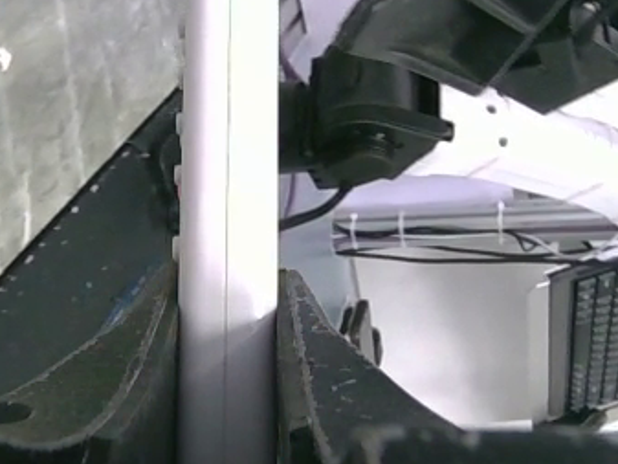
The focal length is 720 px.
Please estimate how far the spot at pixel (387, 241) lies from the remote located at (230, 176). In cm, please.
71.5
Next: the spot at pixel (325, 96) or the remote located at (230, 176), which is closer to the camera?
remote located at (230, 176)
Which is nearer to the camera, would you say: the spot at pixel (387, 241) or the spot at pixel (382, 320)?
spot at pixel (387, 241)
The spot at pixel (85, 112) — depth? In cm, please.
34.7
Tell me how far into the scene the spot at pixel (430, 68) sits, measured from the camera. In cm, please.
20.0
